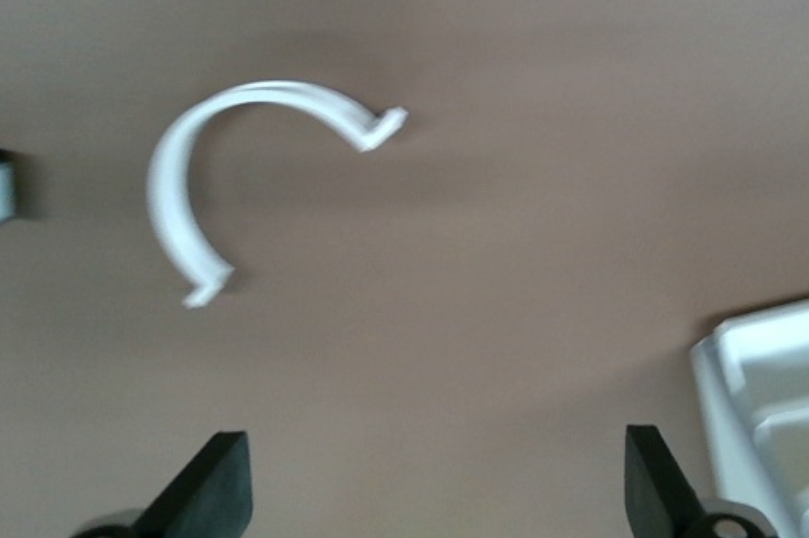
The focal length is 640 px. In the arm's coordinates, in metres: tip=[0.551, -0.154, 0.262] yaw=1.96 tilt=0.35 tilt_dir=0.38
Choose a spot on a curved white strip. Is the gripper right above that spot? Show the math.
Curved white strip: at (361, 128)
Where the gripper would land: (464, 118)
Offset right in the picture ≈ -0.065 m
Offset up in the picture ≈ -0.003 m
Picture right, in the arm's axes = (cos(yaw), sin(yaw)) = (cos(1.96), sin(1.96)) = (-0.379, 0.925)
Picture up, in the arm's axes = (-sin(yaw), cos(yaw)) = (-0.925, -0.379)
Move = offset right × picture right + offset up × picture up = -0.065 × (-0.379, 0.925) + (-0.003) × (-0.925, -0.379) = (0.027, -0.059) m
Goal = tip + move = (0.551, -0.154) + (0.027, -0.059) = (0.578, -0.213) m
Length of the move = √(0.027² + (-0.059)²) = 0.065 m
Lined up (within 0.02 m)? 0.065 ≥ 0.02, so no
